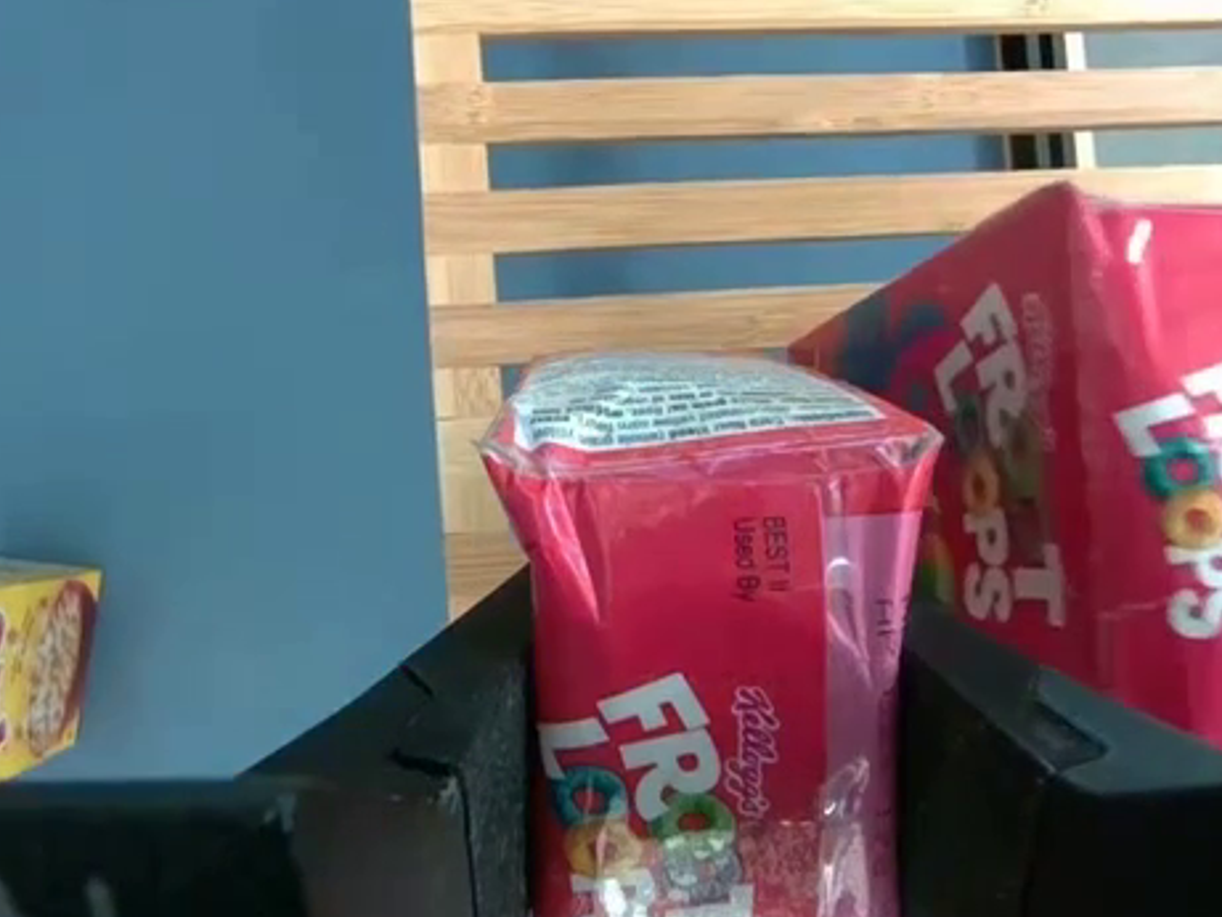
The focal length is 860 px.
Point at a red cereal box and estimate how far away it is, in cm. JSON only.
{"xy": [717, 481], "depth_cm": 8.2}
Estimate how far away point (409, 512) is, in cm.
36.9
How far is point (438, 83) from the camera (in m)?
0.216
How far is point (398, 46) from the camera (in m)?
0.377
